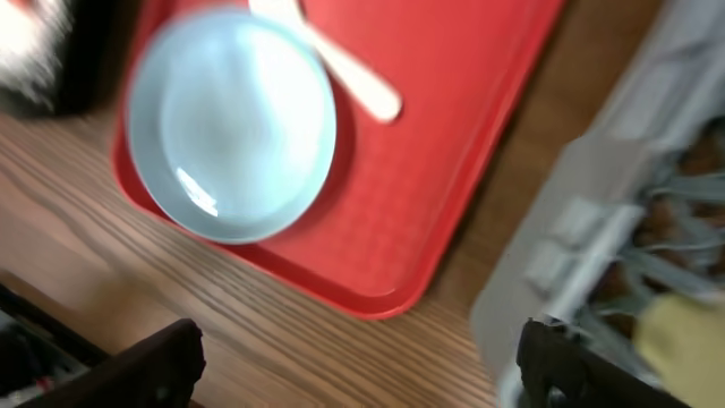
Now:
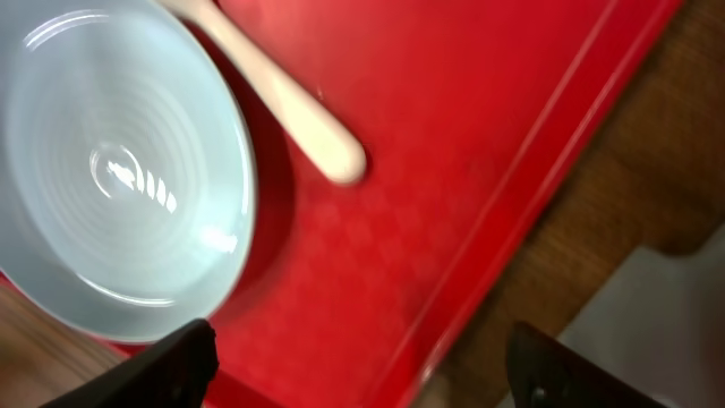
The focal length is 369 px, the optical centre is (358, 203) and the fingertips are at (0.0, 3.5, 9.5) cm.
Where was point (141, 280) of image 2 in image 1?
[248, 207]
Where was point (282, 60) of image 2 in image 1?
[349, 49]
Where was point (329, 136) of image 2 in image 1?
[379, 92]
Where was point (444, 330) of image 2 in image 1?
[453, 213]
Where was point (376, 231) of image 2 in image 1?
[408, 153]
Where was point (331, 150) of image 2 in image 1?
[380, 101]
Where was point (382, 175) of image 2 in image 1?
[410, 116]
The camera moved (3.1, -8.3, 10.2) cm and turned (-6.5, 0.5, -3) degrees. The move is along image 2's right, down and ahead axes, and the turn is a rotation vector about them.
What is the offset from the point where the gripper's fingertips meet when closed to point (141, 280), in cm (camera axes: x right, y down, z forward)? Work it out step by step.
Match in image 1: (248, 207)
Lens distortion: small
Corrected for the turn = (248, 207) rotated by (6.5, -0.5, 3) degrees = (245, 159)
Shift in y = 159 - 280 = -121 px
Pixels from centre = 159 - 203 = -44 px
Depth = (focal length * move down - pixels from centre * move ahead) / shift = (369 * (-8.3) - (-44) * 10.2) / (-121) = (-3062.7 - (-448.8)) / (-121) = -2613.9 / (-121) = 21.6 cm
Right of the camera ~ -12.9 cm
Down from the camera ~ 4.6 cm
Offset = (right, down, depth) - fingertips = (-12.9, 4.6, 21.6) - (0.0, 3.5, 9.5) = (-12.9, 1.1, 12.1) cm
Would the fingertips close on that exact spot? no
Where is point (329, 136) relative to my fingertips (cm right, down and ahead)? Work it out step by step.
Match in image 1: (379, 92)
Lens distortion: small
Corrected for the turn = (379, 92) rotated by (6.5, -0.5, 3) degrees = (384, 46)
Shift in y = 46 - 136 = -90 px
Pixels from centre = 46 - 203 = -157 px
Depth = (focal length * move down - pixels from centre * move ahead) / shift = (369 * (-8.3) - (-157) * 10.2) / (-90) = (-3062.7 - (-1601.4)) / (-90) = -1461.3 / (-90) = 16.2 cm
Right of the camera = (x - centre x) * depth / focal length = (329 - 358) * 16.2 / 369 = -1.3 cm
Down from the camera = (y - centre y) * depth / focal length = (136 - 203) * 16.2 / 369 = -2.9 cm
Offset = (right, down, depth) - fingertips = (-1.3, -2.9, 16.2) - (0.0, 3.5, 9.5) = (-1.3, -6.4, 6.7) cm
Would the fingertips close on that exact spot? no
